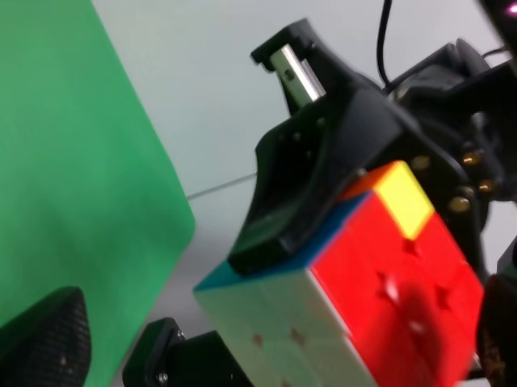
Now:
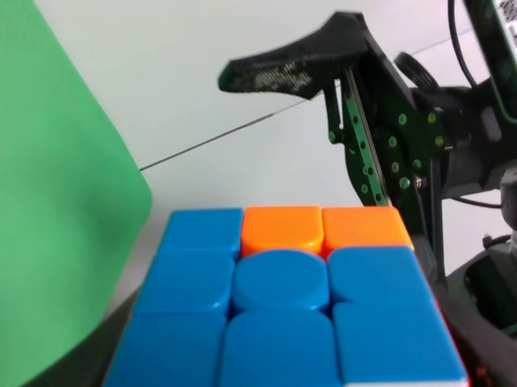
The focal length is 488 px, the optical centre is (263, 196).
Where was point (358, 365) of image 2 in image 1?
on the gripper
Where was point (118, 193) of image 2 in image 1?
[166, 215]
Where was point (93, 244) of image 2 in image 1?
[141, 257]
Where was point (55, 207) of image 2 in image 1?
[113, 218]
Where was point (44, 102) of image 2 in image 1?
[113, 127]
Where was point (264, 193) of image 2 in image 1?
hidden
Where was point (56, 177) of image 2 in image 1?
[116, 192]
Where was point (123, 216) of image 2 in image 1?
[169, 237]
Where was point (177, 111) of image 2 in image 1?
[226, 146]
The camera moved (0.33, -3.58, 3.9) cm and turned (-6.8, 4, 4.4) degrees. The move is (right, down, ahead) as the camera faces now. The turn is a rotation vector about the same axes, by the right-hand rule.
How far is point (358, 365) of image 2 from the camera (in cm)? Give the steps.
In image 1: it moves with the camera, so can't triangulate
Depth by eye ≈ 6.9 cm
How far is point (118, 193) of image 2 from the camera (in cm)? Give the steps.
In image 1: (166, 215)
Lens distortion: small
With the camera's turn undone = (166, 215) rotated by (6.8, -4, -4.4) degrees = (129, 166)
Shift in y = 166 - 193 = -27 px
Pixels from centre = 166 - 196 = -30 px
Depth = (focal length × move down - pixels from centre × move ahead) / shift = (488 × (-3.58) - (-30) × 3.9) / (-27) = (-1747.04 - (-117)) / (-27) = -1630.04 / (-27) = 60.4 cm
